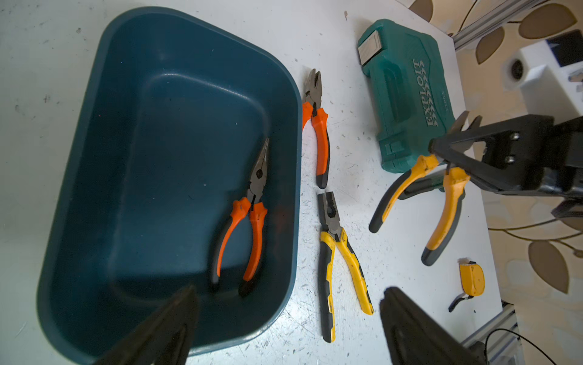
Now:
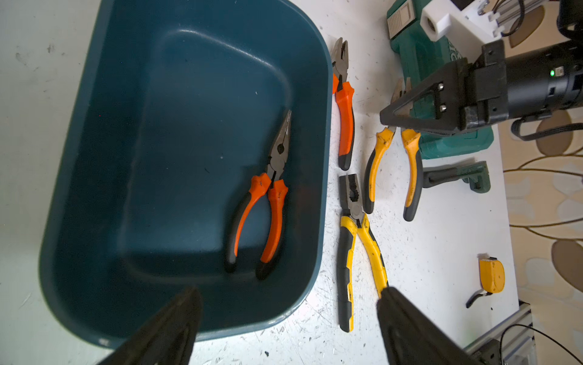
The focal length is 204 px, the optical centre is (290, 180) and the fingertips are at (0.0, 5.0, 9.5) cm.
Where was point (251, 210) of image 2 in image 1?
[233, 233]
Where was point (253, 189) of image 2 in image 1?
[234, 213]
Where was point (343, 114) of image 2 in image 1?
[319, 137]
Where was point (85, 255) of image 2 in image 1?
[78, 284]
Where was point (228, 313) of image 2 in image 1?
[213, 330]
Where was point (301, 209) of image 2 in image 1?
[280, 229]
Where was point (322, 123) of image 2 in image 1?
[294, 151]
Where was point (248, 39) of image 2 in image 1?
[227, 78]
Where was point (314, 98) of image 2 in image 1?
[288, 126]
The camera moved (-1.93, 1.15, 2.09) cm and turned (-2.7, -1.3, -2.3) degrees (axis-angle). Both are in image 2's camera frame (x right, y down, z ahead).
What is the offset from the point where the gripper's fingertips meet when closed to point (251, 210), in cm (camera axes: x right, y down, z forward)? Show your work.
In image 1: (233, 233)
Lens distortion: small
Corrected for the turn = (233, 233) rotated by (2.7, 1.3, 2.3) degrees = (237, 220)
Disparity in x = 237 − 251 = -14 px
Pixels from centre = 237 − 290 = -53 px
Depth = (focal length × move right − pixels from centre × move ahead) ÷ disparity = (204 × (-1.93) − (-53) × 2.09) ÷ (-14) = (-393.72 − (-110.77)) ÷ (-14) = -282.95 ÷ (-14) = 20.2 cm
Right of the camera ≈ -3.8 cm
Down from the camera ≈ 2.8 cm
Offset = (right, down, depth) − fingertips = (-3.8, 2.8, 20.2) − (0.0, 5.0, 9.5) = (-3.8, -2.2, 10.7) cm
Between the fingers? no
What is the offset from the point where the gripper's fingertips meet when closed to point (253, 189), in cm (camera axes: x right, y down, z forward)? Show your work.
In image 1: (234, 213)
Lens distortion: small
Corrected for the turn = (234, 213) rotated by (2.7, 1.3, 2.3) degrees = (238, 201)
Disparity in x = 238 − 253 = -15 px
Pixels from centre = 238 − 290 = -52 px
Depth = (focal length × move right − pixels from centre × move ahead) ÷ disparity = (204 × (-1.93) − (-52) × 2.09) ÷ (-15) = (-393.72 − (-108.68)) ÷ (-15) = -285.04 ÷ (-15) = 19.0 cm
Right of the camera = (x − centre x) × depth ÷ focal length = (253 − 290) × 19.0 ÷ 204 = -3.4 cm
Down from the camera = (y − centre y) × depth ÷ focal length = (189 − 180) × 19.0 ÷ 204 = 0.8 cm
Offset = (right, down, depth) − fingertips = (-3.4, 0.8, 19.0) − (0.0, 5.0, 9.5) = (-3.4, -4.2, 9.5) cm
Between the fingers? no
